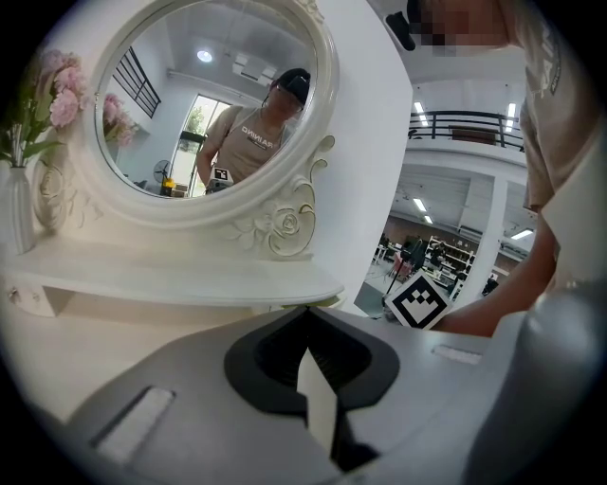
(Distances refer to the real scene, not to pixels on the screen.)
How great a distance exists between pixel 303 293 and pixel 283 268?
0.091 m

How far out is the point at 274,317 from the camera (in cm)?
8.2

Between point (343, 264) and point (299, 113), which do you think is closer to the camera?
point (299, 113)

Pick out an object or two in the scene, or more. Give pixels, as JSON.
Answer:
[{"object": "oval mirror", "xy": [205, 104]}]

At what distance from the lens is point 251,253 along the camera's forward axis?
29.7 cm

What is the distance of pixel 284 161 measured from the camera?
0.848 feet

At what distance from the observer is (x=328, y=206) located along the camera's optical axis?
16.99 inches

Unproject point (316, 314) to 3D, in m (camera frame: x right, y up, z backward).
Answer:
(0.007, -0.052, -0.090)

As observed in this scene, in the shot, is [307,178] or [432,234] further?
[432,234]

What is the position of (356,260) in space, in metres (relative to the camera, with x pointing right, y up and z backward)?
(0.239, -0.102, -0.651)

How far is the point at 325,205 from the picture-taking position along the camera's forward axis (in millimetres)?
423

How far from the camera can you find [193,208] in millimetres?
199

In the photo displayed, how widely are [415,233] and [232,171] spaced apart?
19.570 feet

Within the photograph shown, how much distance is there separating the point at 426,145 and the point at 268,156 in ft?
9.427

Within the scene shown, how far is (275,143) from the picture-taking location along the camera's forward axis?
0.265 meters

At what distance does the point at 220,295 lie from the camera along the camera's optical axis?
0.179m

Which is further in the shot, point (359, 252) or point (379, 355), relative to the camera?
point (359, 252)

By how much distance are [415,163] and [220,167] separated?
287.4 cm
